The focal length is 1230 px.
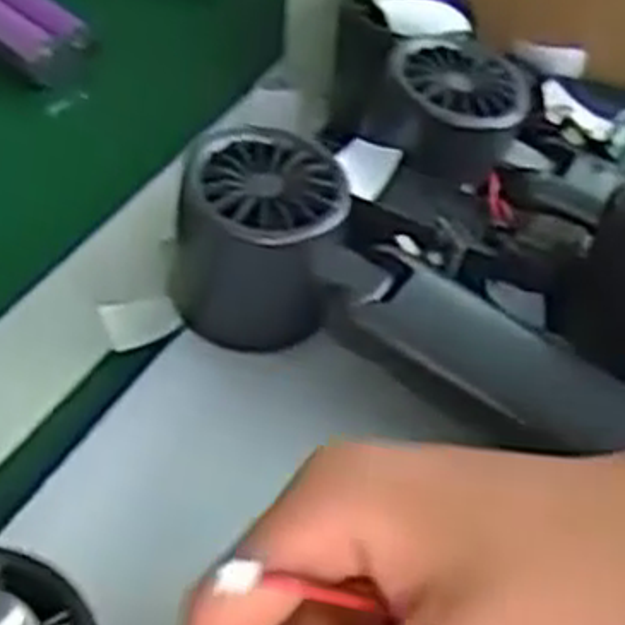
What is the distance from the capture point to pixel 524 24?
50.7 cm

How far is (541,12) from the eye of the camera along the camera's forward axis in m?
0.500

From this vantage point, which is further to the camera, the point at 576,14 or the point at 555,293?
the point at 576,14

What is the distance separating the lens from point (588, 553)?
0.830ft

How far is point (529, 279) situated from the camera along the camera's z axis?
408 millimetres

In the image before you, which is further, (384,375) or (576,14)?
(576,14)

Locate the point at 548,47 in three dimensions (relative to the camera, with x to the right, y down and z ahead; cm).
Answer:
(9.7, -10.9, 50.5)

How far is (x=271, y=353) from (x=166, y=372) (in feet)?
0.115

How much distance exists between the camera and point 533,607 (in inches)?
9.58

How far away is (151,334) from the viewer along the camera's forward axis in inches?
16.64

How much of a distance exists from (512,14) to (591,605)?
1.040 ft

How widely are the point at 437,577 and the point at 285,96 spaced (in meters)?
0.319

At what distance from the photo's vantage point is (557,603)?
245mm

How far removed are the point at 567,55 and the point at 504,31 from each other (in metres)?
0.028

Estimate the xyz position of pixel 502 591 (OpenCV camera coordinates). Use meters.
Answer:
(0.036, 0.053, 0.243)

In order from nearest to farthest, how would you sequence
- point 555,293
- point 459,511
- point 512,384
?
point 459,511 < point 512,384 < point 555,293

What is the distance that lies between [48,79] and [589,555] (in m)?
0.372

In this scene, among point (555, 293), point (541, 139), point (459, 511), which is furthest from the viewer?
point (541, 139)

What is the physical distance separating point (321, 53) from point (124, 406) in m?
0.217

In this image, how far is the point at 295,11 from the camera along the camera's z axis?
0.547 meters

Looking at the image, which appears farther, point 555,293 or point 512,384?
point 555,293

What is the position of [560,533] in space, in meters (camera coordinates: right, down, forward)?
(0.050, 0.044, 0.256)

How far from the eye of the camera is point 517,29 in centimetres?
51.1
